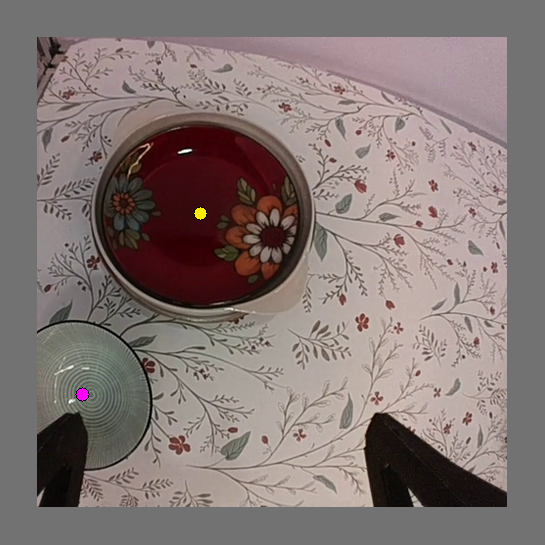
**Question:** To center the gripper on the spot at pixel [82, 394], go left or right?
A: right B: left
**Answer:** B

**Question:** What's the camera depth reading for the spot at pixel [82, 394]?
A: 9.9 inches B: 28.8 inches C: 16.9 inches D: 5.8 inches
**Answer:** A

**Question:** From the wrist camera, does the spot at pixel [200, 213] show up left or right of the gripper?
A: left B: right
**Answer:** A

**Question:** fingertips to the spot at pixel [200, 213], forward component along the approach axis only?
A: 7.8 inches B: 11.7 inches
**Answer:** A

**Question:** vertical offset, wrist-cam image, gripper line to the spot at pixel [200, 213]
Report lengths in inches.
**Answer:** Up: 0.4 inches.

